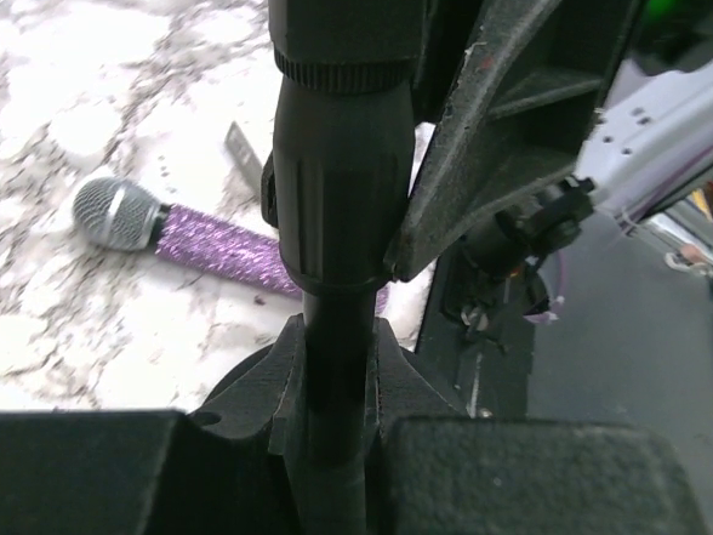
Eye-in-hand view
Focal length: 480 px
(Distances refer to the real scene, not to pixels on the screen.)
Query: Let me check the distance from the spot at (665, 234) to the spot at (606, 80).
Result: I get 81.3 centimetres.
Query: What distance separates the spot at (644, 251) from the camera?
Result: The depth is 73.7 centimetres.
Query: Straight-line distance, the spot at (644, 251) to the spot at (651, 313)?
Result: Roughly 13.7 centimetres in a straight line.
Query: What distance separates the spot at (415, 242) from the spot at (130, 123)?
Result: Around 41.0 centimetres, point to point.
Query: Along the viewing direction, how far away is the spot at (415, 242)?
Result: Estimated at 8.8 centimetres.
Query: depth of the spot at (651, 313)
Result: I'd say 64.4 centimetres.
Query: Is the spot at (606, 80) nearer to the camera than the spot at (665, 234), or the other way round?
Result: That's the spot at (606, 80).
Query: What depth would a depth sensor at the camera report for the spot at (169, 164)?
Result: Maybe 41.4 centimetres.
